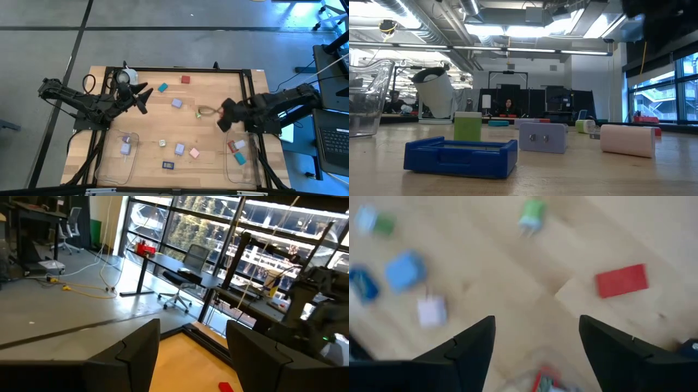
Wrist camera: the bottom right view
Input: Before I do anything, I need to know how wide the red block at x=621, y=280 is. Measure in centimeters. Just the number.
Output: 3.6
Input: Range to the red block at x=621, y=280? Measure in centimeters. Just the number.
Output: 24.5
